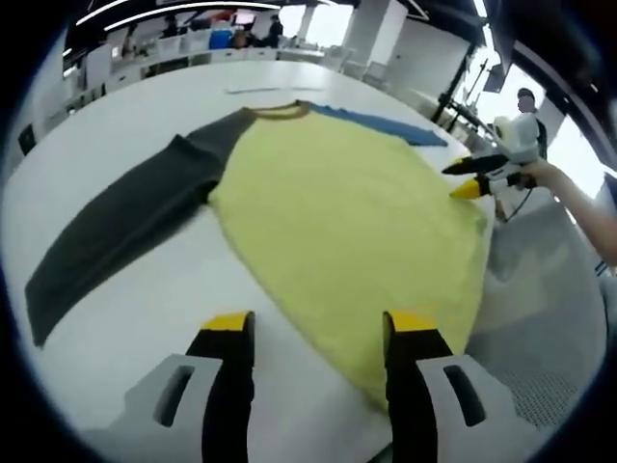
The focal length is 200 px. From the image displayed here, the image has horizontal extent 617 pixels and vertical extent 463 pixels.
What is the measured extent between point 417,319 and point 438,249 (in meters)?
0.13

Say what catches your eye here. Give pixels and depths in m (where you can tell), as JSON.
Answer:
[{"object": "shirt", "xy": [347, 231], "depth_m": 0.181}, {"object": "dark grey sleeve", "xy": [116, 231]}]

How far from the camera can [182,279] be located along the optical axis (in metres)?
0.12

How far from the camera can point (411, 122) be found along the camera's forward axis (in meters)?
0.53

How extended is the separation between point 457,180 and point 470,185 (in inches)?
5.34

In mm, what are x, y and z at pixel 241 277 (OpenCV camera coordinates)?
(-53, 35, 134)

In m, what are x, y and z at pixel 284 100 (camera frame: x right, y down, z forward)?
(-0.068, -0.267, 0.373)

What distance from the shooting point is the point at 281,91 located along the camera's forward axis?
16.51 inches

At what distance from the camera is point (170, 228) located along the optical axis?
140mm

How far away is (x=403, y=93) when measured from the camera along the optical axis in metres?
3.85

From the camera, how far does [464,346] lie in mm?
128

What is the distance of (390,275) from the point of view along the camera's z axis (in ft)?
0.53

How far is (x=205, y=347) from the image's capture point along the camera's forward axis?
6.8 cm

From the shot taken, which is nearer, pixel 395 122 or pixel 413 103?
pixel 395 122

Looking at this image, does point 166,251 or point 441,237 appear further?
point 441,237

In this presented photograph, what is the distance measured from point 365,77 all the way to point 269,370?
13.092ft

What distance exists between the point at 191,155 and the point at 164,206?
79 millimetres

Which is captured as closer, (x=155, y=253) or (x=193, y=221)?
(x=155, y=253)
